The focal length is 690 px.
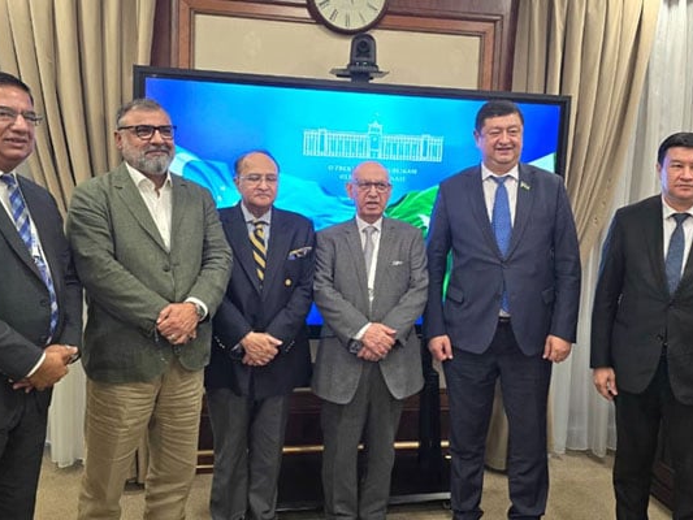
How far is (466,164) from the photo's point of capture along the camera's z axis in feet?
10.7

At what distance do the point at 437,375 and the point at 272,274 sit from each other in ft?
3.52

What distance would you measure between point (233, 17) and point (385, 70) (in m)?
0.78

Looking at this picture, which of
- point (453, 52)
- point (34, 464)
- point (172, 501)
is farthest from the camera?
point (453, 52)

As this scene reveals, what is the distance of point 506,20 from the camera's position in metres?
3.52

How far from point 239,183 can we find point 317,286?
1.58 ft

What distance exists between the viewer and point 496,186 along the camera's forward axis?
103 inches

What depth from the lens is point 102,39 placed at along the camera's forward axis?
3135 millimetres

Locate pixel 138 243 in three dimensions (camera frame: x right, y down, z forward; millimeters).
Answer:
(-675, -53, 2217)

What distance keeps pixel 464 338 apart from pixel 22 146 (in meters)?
1.63

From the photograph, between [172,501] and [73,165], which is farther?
[73,165]

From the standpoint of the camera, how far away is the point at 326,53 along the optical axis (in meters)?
3.40

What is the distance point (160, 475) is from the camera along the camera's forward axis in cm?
241

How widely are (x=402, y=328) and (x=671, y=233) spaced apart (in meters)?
1.00

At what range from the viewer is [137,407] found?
2253 mm

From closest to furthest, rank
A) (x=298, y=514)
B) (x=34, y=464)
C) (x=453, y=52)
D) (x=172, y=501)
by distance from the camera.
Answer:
1. (x=34, y=464)
2. (x=172, y=501)
3. (x=298, y=514)
4. (x=453, y=52)

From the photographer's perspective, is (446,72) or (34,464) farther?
(446,72)

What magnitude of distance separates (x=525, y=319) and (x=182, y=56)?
1.98 metres

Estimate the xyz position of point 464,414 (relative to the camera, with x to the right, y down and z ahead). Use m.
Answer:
(0.45, 0.59, 2.64)

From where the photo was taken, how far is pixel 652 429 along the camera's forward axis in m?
2.48

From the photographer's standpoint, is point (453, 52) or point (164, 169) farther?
point (453, 52)

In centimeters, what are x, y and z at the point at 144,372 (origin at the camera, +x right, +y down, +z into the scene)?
(-65, 36, 222)

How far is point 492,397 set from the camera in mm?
2669
